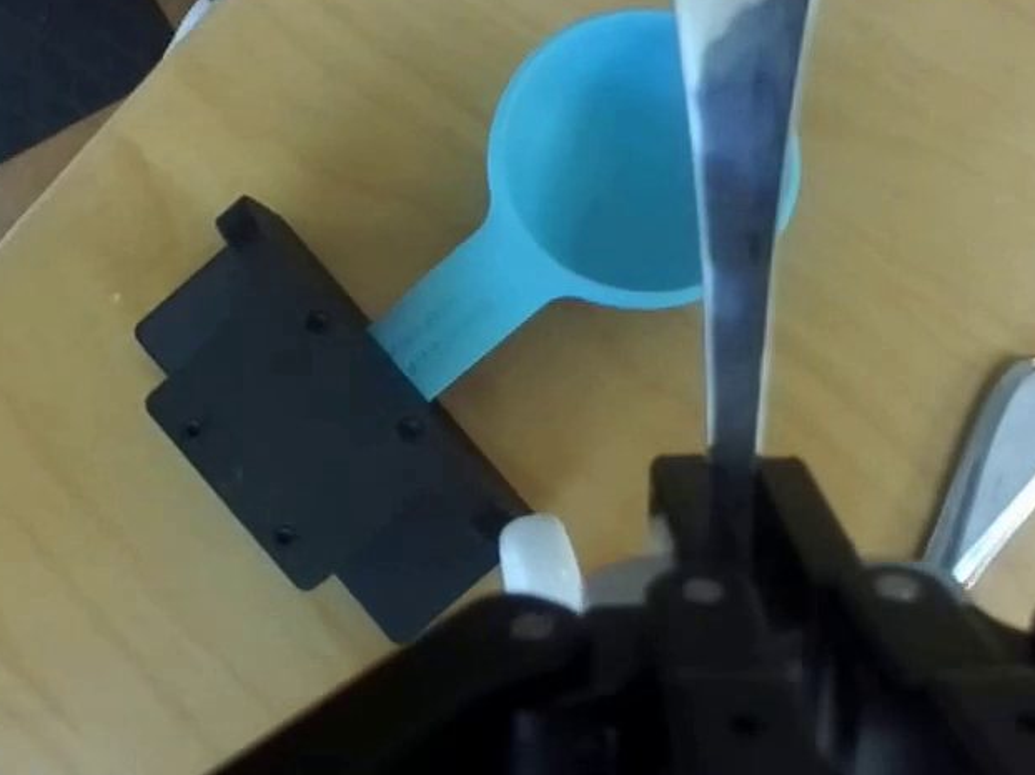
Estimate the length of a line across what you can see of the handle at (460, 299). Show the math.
Actual span ≈ 2.2 cm
Endpoints: (434, 268), (497, 343)
Apparent span = √((497 − 434)² + (343 − 268)²) = 98 px
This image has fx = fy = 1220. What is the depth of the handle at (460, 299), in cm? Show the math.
Depth = focal length × actual span / apparent span = 1220 × 2.2 / 98 = 27.4 cm
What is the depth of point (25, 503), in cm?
29.7
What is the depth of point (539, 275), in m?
0.28
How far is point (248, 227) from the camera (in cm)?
26.0
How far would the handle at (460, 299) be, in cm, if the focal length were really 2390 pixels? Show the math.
Depth = focal length × actual span / apparent span = 2390 × 2.2 / 98 = 53.7 cm
